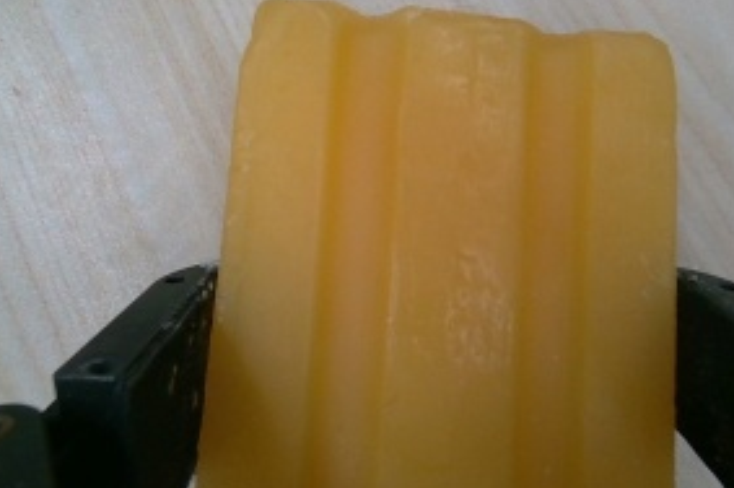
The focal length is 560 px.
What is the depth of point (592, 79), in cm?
8.3
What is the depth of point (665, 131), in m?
0.082
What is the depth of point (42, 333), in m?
0.110
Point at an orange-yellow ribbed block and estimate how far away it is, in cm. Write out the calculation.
Location: (437, 421)
Endpoints: (221, 281), (673, 281)
Span in the image = 673 − 221 = 452 px
Physical span ≈ 6.4 cm
Distance = focal length × physical span ÷ span in the image = 560 × 6.4 ÷ 452 = 7.9 cm
